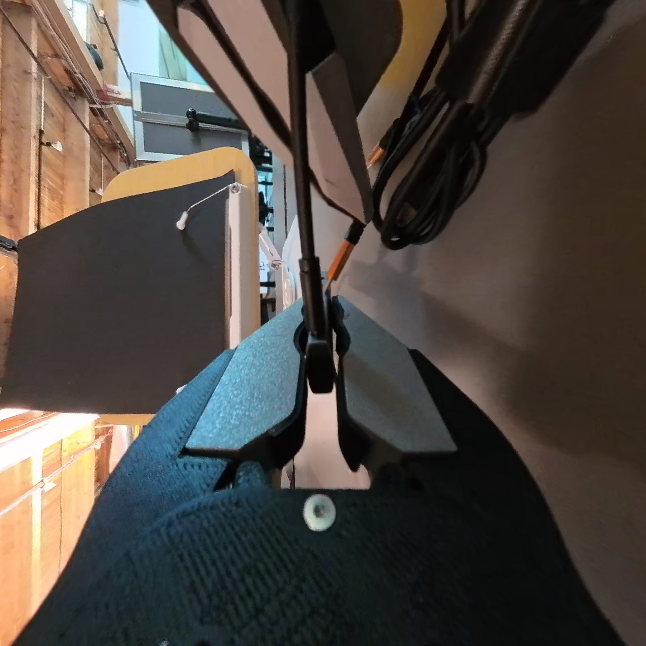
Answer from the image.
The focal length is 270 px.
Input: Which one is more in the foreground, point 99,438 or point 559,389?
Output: That would be point 559,389.
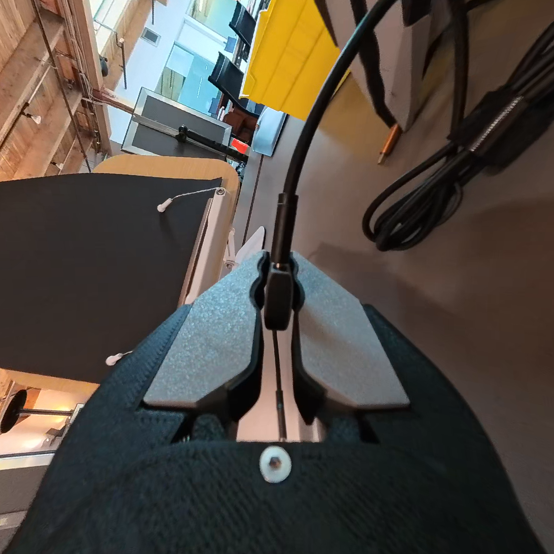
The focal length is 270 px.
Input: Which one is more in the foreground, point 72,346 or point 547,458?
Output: That would be point 547,458.
